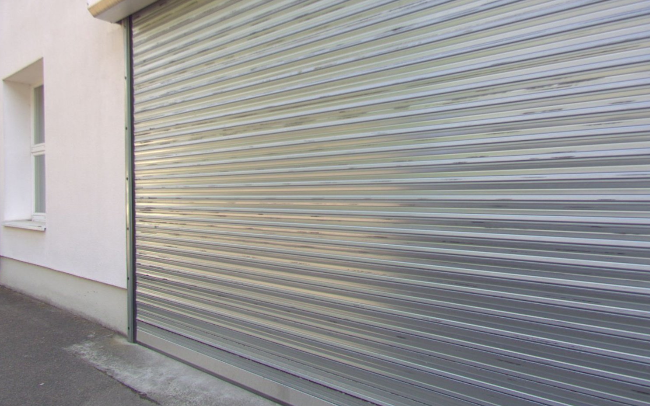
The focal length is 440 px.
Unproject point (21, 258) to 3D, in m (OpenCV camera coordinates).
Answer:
(-4.50, 0.79, 6.07)

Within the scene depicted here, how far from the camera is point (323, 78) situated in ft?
9.15

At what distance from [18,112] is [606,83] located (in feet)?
25.9

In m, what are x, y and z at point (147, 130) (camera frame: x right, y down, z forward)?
(-1.71, -0.68, 4.05)

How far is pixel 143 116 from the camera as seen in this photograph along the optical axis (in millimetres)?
4086

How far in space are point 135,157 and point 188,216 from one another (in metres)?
1.04

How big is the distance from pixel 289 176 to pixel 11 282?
6.10 meters

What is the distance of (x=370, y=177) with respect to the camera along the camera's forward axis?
103 inches

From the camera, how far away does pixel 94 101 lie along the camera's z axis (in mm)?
4666

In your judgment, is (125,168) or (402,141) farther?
(125,168)

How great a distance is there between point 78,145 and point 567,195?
493 centimetres

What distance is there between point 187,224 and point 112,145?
1.48 meters

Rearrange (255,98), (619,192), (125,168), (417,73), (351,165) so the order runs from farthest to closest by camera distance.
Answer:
(125,168), (255,98), (351,165), (417,73), (619,192)

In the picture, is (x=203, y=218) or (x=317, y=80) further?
(x=203, y=218)

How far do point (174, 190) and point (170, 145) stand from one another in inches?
15.6

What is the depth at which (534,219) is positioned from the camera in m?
2.11

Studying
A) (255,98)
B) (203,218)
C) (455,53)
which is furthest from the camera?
(203,218)

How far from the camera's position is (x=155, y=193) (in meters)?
3.97

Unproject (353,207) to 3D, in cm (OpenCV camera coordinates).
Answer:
(17, 3, 269)

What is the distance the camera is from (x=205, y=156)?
3487mm

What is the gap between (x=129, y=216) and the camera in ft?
13.8

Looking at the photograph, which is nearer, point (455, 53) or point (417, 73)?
point (455, 53)

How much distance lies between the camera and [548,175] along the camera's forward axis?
211cm
